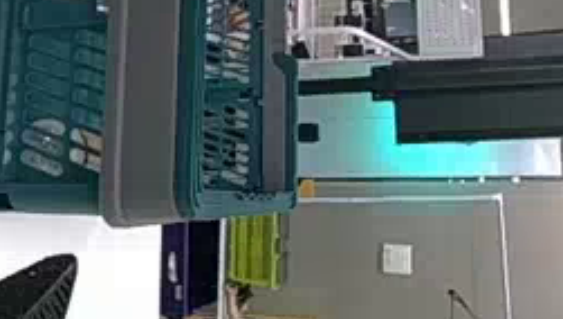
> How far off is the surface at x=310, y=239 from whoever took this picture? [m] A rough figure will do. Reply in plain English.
Along the camera's viewing axis, the surface at x=310, y=239 is 2.31 meters out.
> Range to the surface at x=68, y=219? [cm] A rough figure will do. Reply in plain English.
Relative to the camera, the surface at x=68, y=219 sits at a depth of 55 centimeters.
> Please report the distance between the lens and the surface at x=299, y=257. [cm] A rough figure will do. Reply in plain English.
The distance from the camera to the surface at x=299, y=257 is 231 centimeters.
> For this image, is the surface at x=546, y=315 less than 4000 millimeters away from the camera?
Yes.
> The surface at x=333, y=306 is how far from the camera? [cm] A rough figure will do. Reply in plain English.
The surface at x=333, y=306 appears at a camera distance of 224 centimeters.
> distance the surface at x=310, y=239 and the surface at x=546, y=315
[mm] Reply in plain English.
Straight-line distance, the surface at x=310, y=239 to the surface at x=546, y=315: 1019 millimeters.
